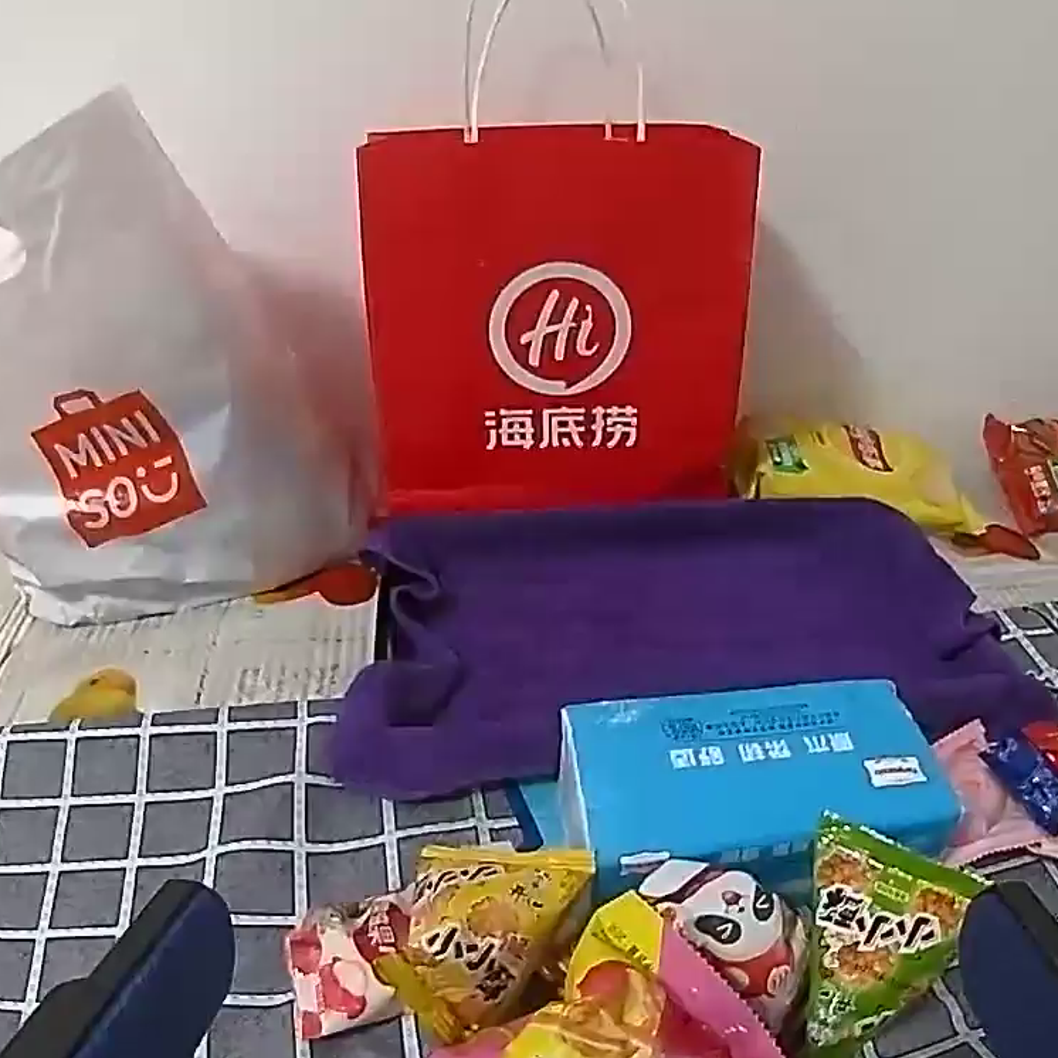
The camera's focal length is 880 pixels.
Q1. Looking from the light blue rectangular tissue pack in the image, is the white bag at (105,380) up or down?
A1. up

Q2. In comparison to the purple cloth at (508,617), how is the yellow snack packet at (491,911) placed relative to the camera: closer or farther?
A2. closer

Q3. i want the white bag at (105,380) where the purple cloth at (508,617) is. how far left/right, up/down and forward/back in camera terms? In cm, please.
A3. right: 21.5, then down: 12.8, then forward: 10.5

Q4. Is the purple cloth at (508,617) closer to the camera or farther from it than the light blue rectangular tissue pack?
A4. farther

